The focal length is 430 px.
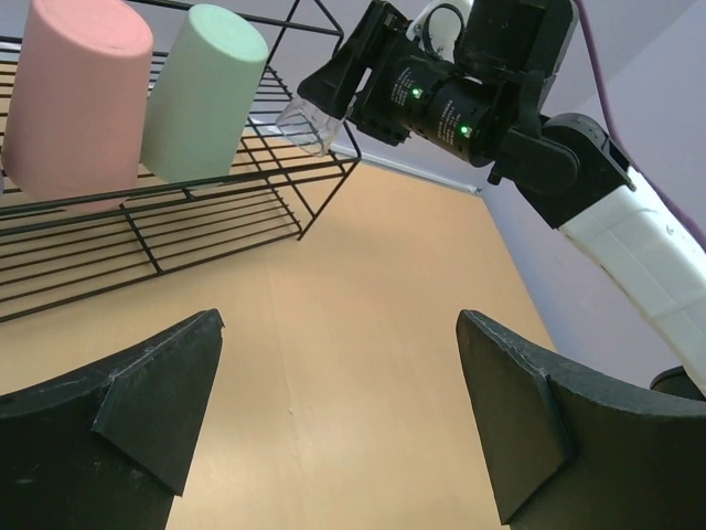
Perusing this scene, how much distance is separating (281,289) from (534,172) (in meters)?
0.351

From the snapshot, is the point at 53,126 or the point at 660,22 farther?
the point at 660,22

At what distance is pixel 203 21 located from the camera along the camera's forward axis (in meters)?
0.301

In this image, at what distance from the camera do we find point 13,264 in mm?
399

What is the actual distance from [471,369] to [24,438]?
0.111 m

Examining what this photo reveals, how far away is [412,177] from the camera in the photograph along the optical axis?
0.903 m

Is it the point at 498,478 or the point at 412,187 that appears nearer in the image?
the point at 498,478

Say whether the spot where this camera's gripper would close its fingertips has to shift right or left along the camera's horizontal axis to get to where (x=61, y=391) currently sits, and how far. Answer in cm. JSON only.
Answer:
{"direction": "left", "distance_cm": 5.0}

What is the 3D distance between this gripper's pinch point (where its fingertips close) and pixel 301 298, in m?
0.421

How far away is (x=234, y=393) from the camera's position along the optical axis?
449 mm

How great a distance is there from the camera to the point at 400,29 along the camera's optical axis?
352 millimetres

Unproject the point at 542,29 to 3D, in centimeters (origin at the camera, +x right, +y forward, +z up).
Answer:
(12.2, 28.1, 15.9)

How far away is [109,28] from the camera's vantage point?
0.242 meters

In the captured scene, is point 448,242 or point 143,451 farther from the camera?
point 448,242

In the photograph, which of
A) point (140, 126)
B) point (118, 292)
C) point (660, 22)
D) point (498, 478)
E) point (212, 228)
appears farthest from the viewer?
point (660, 22)

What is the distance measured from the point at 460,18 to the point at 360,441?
1.445ft

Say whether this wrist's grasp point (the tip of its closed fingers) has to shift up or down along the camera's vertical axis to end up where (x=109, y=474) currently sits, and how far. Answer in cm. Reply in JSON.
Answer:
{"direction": "down", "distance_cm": 2.4}

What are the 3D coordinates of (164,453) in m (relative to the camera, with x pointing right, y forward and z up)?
(-0.048, 0.107, -0.045)

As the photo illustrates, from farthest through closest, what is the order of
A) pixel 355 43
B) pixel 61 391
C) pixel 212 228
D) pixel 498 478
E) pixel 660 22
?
pixel 660 22, pixel 212 228, pixel 355 43, pixel 498 478, pixel 61 391

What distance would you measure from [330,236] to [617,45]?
25.01 inches

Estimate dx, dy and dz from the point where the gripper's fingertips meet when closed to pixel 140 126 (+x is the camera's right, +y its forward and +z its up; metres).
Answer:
(-0.143, 0.145, 0.116)

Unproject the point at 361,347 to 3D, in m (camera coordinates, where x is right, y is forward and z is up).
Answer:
(0.007, 0.579, -0.102)

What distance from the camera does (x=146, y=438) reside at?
0.322ft

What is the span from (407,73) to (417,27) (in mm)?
44

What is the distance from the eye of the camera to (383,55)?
0.360 m

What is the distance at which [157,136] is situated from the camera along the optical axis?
0.343 meters

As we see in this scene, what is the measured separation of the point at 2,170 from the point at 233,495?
1.062 ft
